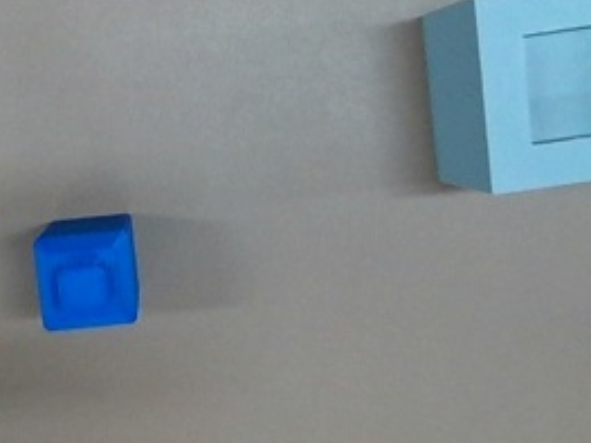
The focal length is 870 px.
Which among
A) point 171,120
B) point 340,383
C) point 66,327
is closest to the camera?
point 66,327

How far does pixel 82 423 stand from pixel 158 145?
0.164m

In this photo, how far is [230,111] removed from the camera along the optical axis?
47.3 cm

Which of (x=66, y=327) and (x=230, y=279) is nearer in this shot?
(x=66, y=327)

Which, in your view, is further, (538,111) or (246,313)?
(246,313)

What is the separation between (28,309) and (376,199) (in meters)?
0.203

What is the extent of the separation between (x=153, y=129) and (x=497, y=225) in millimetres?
198

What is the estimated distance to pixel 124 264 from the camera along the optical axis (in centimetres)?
40.5

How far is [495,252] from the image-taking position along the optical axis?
19.92 inches

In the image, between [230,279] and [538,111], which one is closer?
[538,111]

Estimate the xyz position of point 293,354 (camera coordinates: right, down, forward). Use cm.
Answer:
(-0.2, 7.5, 49.4)

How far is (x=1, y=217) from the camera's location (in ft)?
1.506

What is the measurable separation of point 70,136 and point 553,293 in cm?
28.4

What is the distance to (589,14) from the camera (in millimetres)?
413

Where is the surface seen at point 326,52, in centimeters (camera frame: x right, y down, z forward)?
(1.5, -9.1, 47.7)

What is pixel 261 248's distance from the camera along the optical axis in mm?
484

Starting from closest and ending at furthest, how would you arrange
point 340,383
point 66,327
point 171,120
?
point 66,327, point 171,120, point 340,383

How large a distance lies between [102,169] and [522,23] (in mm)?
221

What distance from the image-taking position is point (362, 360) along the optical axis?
50.1cm

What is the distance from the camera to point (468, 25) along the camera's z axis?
417 mm

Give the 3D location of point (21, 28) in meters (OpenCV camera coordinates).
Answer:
(-0.146, -0.104, 0.449)

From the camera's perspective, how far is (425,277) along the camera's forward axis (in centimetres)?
50.1

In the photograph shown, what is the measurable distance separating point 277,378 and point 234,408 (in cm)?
3.0
